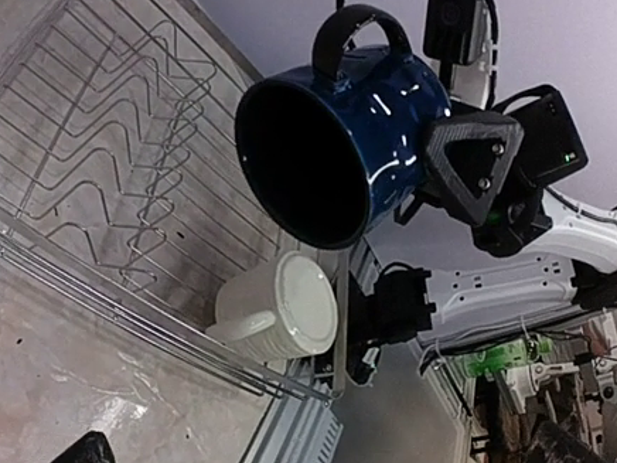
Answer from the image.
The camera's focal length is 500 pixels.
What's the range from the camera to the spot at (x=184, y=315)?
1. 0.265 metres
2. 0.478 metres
2.
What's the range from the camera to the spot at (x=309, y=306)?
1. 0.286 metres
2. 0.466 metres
2.
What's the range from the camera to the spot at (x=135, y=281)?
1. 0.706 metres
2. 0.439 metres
2.
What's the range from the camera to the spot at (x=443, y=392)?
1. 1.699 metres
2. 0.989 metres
2.
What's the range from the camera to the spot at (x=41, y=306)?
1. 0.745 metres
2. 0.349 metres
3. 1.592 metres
2.
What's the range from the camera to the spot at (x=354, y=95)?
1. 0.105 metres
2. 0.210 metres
2.
